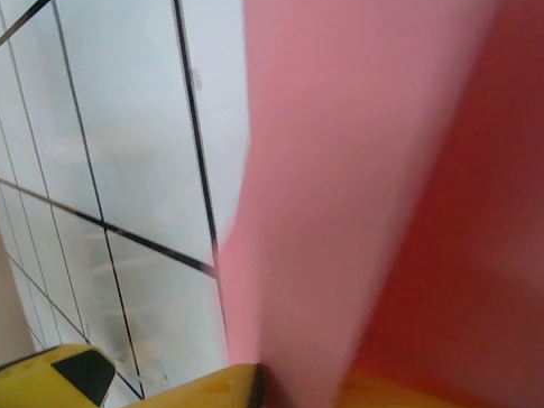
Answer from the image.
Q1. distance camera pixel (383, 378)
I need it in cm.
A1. 8.5 centimetres

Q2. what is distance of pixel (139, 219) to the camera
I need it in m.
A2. 0.172 metres

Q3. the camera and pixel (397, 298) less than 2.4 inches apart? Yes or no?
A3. no

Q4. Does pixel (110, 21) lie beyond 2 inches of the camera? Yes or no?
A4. yes

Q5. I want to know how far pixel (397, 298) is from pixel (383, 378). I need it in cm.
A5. 1.8 centimetres

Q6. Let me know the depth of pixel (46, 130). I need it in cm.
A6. 24.6 centimetres

